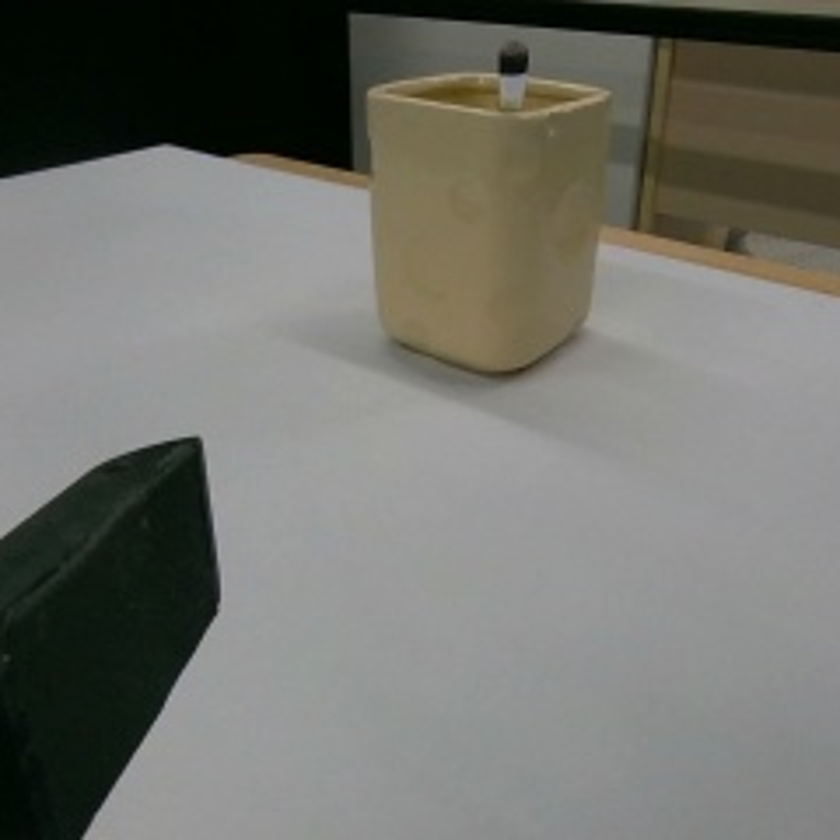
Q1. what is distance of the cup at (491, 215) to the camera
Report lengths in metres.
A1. The depth is 0.285 m.

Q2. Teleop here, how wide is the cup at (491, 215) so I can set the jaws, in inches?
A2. Around 3.8 in, I'd say.

